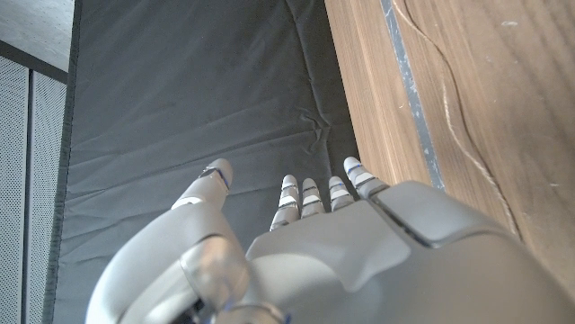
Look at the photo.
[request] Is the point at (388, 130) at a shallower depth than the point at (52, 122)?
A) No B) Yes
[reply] B)
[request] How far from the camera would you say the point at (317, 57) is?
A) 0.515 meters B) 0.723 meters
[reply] A)
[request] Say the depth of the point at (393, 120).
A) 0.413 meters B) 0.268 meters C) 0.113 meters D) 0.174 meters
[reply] B)
